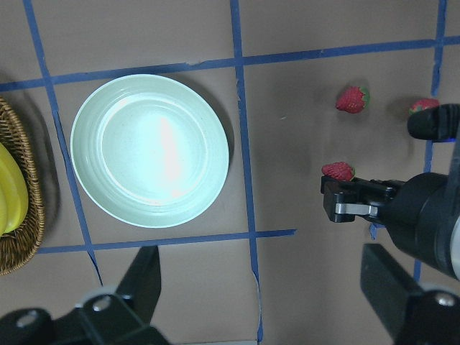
Prompt: left/right + up/down from the gripper's centerline to the plate seen at (x=149, y=146)
Response: To line the gripper up with the plate seen at (x=149, y=146), it should move 13.0 cm to the left and 1.2 cm up.

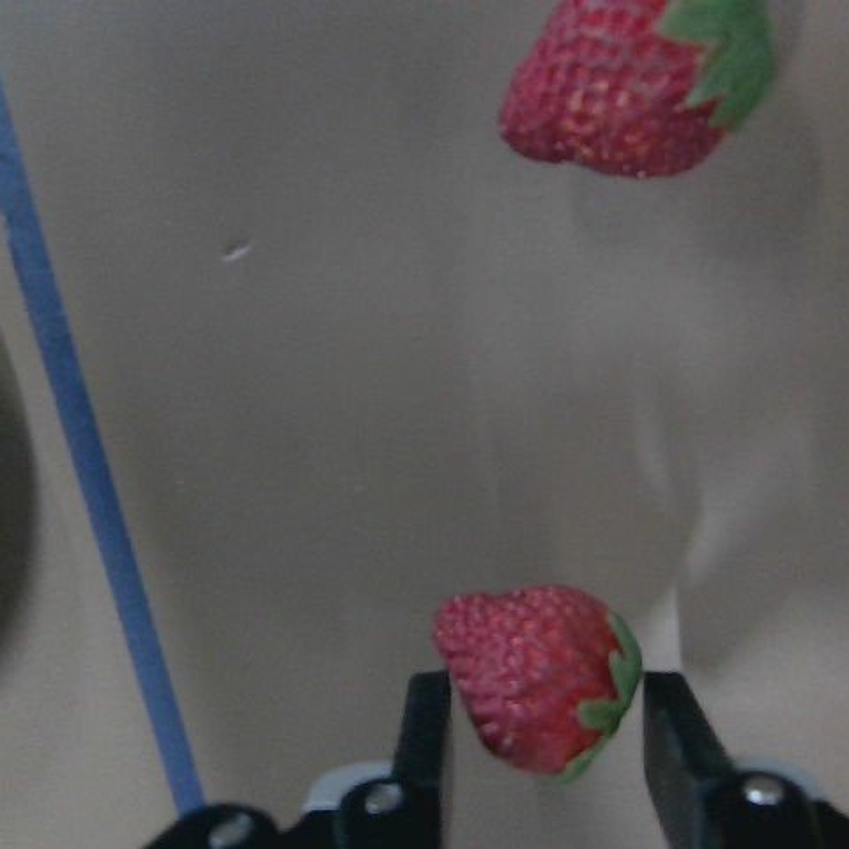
Prompt: left/right + up/down from the gripper's centerline to the strawberry seen at (x=545, y=664)
Response: To line the gripper up with the strawberry seen at (x=545, y=664), it should move 0.1 cm to the left and 2.0 cm up.

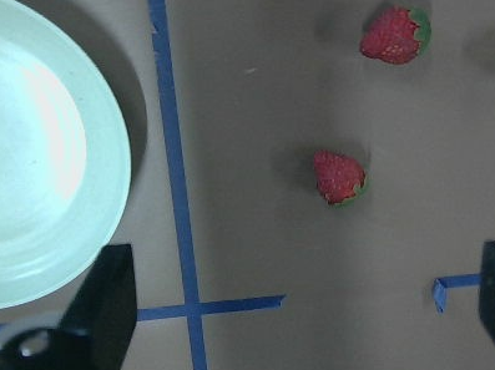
Prompt: left/right + up/down from the gripper's centerline to the strawberry seen at (x=397, y=37)
Response: To line the gripper up with the strawberry seen at (x=397, y=37), it should move 5.6 cm to the right and 4.8 cm up.

